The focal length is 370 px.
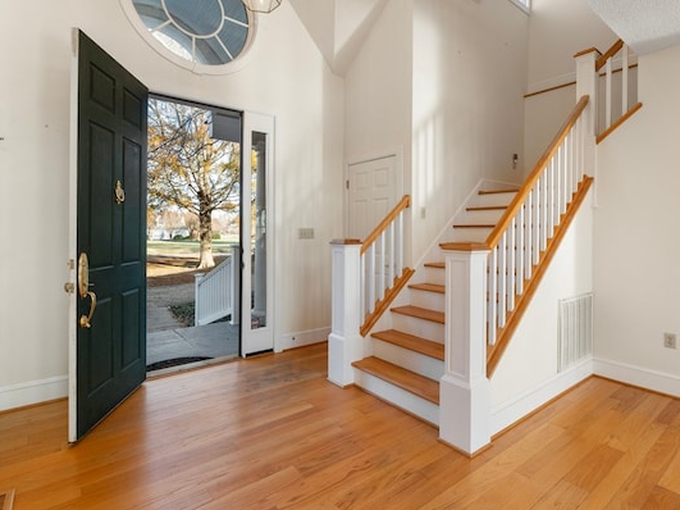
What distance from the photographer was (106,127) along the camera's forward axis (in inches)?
96.2

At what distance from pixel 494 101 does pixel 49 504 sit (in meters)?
5.20

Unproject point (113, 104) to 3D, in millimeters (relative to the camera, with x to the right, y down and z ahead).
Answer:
(-1576, -1045, 2504)

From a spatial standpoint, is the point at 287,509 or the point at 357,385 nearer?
the point at 287,509

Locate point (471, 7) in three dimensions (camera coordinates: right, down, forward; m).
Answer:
(1.47, -2.77, 4.12)

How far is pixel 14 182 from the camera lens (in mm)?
2551

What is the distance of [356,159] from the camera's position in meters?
4.15

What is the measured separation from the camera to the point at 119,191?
2619mm

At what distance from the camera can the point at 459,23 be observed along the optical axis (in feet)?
12.9

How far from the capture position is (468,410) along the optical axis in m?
2.11

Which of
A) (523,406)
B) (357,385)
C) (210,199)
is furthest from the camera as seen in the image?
(210,199)

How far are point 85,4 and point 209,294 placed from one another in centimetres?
421

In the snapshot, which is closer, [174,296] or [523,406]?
[523,406]

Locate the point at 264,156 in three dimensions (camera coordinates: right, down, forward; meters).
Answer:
(-0.80, -1.04, 3.86)

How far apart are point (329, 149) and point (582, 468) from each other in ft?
11.7

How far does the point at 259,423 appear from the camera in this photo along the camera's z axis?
7.98ft

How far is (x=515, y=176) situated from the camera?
15.6ft

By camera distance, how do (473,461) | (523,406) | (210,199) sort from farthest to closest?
(210,199) > (523,406) > (473,461)

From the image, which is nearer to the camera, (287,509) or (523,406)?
(287,509)

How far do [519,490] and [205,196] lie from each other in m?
6.20

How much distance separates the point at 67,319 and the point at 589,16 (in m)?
6.34

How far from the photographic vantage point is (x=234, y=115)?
367 centimetres

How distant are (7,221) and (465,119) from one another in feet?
13.8
